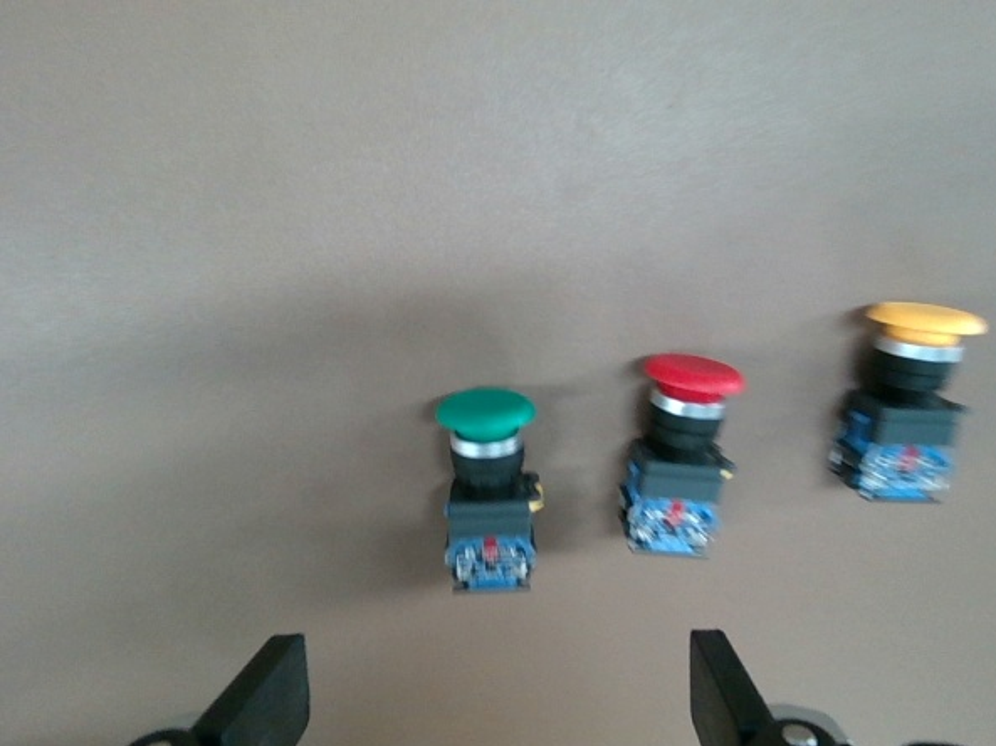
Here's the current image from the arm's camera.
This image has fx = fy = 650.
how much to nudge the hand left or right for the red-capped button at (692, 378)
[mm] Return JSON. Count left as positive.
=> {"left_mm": -68}
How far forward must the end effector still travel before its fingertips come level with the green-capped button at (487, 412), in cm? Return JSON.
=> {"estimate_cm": 8.8}
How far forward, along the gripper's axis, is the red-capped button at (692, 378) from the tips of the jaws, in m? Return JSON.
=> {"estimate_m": 0.084}
